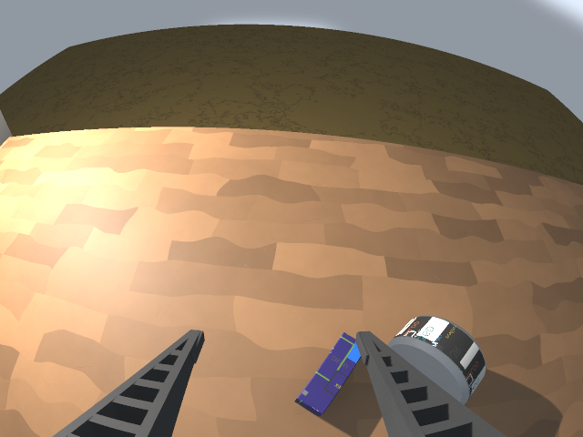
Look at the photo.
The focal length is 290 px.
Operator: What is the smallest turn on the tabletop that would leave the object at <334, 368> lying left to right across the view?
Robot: Roughly 54°
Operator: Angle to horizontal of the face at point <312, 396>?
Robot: Roughly 0°
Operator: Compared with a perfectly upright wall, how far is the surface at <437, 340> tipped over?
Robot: Roughly 65°
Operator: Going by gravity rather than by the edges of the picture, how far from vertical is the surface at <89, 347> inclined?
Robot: Roughly 90°
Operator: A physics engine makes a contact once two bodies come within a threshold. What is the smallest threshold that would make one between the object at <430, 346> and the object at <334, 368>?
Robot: Roughly 17 mm
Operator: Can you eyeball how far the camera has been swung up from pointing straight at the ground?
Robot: Roughly 41°
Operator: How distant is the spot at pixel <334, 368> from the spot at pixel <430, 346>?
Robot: Roughly 80 mm
